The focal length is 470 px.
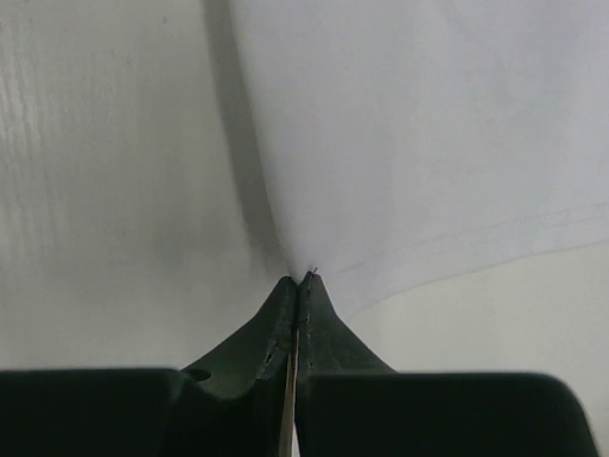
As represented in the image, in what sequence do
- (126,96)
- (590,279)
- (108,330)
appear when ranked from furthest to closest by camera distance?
1. (590,279)
2. (108,330)
3. (126,96)

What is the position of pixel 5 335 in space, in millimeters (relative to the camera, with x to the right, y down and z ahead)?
(-98, 35, 155)

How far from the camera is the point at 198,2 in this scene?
130 mm

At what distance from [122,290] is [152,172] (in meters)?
0.04

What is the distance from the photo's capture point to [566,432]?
0.03 meters

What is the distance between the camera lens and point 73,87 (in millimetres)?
130

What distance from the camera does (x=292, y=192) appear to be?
16.2 centimetres

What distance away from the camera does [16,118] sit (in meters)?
0.13

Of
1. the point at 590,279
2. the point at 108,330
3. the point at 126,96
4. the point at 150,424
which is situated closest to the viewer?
the point at 150,424

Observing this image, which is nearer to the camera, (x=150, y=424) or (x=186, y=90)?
(x=150, y=424)

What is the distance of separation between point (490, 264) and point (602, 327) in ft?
0.33

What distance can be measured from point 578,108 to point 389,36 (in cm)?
9.0

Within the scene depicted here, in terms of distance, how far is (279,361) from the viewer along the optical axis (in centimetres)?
8.3

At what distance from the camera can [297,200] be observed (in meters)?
0.16

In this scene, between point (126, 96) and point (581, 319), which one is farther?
point (581, 319)

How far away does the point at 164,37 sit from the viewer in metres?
0.13

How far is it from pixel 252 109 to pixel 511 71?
95mm

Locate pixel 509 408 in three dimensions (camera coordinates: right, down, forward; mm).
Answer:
(14, 12, 32)

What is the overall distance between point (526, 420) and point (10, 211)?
150mm

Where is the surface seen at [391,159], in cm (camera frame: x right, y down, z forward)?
(3.1, -2.5, 16.8)

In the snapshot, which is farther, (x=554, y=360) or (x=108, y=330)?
(x=554, y=360)

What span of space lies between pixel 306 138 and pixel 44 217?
0.278 feet

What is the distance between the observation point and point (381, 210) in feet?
0.58
